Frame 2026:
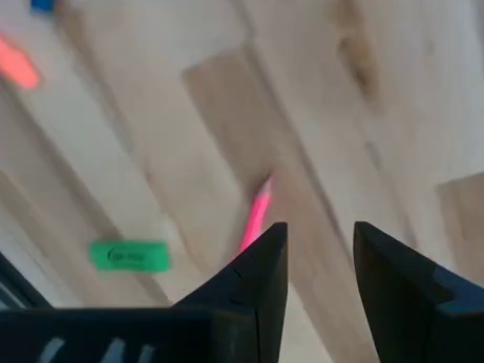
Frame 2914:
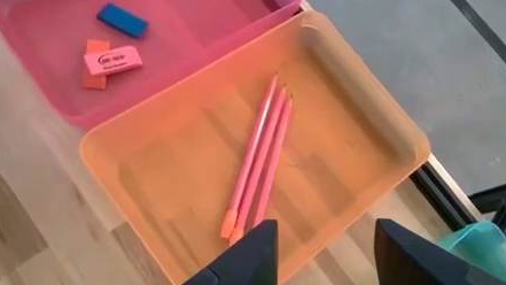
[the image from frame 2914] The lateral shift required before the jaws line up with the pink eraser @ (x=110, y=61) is nineteen centimetres to the left.
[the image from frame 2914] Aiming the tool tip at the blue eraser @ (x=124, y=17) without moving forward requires nineteen centimetres to the left and seven centimetres up.
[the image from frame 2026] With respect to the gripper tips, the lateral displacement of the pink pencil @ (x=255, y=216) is three centimetres to the left.
